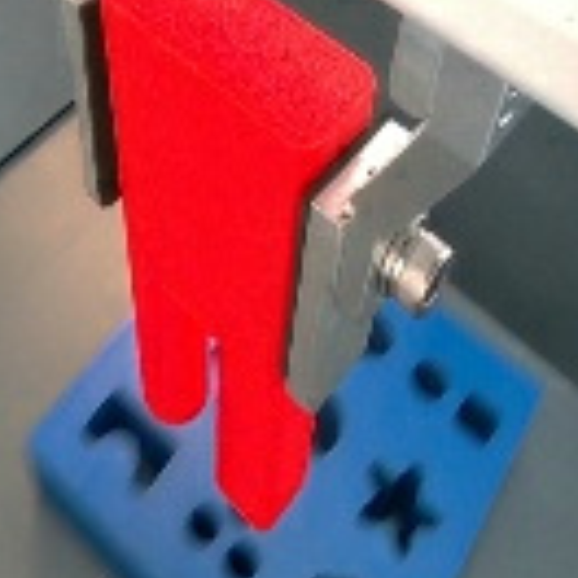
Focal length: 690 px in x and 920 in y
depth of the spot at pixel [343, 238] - 105 mm.
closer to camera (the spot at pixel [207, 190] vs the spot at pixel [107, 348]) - The spot at pixel [207, 190].
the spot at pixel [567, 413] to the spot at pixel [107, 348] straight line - 319 mm.
